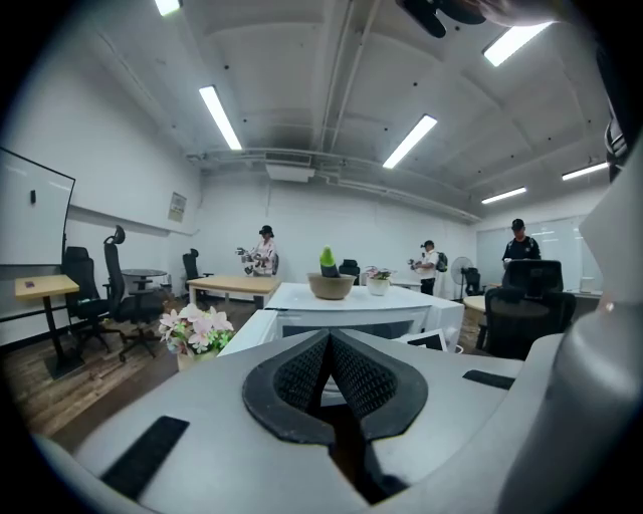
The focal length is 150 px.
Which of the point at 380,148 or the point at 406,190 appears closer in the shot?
the point at 380,148

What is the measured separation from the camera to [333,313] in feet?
0.888

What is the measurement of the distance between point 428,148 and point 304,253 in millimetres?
3814

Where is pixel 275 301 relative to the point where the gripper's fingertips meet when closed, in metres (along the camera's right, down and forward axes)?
(-0.103, 0.034, 0.170)

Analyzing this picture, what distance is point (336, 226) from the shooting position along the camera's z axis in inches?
143.34

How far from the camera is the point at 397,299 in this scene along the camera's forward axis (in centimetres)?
38.0

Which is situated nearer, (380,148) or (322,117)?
(322,117)

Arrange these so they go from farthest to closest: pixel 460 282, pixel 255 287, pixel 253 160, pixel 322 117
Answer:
pixel 460 282
pixel 253 160
pixel 322 117
pixel 255 287

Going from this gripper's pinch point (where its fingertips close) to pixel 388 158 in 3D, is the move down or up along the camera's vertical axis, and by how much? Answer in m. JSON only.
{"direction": "up", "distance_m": 1.785}

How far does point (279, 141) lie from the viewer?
2.758 metres

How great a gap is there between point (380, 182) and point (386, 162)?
4.819 ft

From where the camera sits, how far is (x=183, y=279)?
9.400 ft

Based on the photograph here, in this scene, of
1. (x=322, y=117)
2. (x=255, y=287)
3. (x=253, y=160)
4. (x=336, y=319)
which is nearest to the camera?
(x=336, y=319)

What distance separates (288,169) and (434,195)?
430.0cm

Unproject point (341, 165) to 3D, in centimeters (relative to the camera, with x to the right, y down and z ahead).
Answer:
(31.5, -178.8, 268.3)

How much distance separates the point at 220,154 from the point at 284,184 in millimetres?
1704

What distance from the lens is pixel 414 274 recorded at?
3859 mm

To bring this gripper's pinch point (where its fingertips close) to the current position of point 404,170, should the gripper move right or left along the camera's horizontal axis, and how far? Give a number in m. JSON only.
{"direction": "right", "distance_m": 1.636}

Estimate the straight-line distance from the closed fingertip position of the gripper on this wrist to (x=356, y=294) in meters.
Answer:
0.323

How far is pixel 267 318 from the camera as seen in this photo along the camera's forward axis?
8.49 inches

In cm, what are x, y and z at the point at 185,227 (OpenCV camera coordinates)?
(-336.5, -71.4, 287.5)

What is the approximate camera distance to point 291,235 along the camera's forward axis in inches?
138.54

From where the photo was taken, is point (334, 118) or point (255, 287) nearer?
point (255, 287)

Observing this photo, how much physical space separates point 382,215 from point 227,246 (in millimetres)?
3990

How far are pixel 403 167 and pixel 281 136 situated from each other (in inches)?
123.83

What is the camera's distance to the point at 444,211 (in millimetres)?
3876

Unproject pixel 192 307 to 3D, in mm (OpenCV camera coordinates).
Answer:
(-342, 132, 309)
